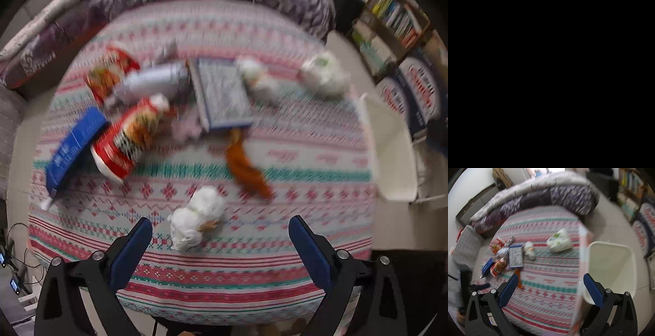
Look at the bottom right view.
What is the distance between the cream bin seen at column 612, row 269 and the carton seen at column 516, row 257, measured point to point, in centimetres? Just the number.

50.0

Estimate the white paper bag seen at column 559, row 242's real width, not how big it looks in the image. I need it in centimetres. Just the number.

8.2

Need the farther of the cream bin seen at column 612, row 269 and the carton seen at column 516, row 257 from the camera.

cream bin

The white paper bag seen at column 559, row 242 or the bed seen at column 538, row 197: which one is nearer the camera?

white paper bag

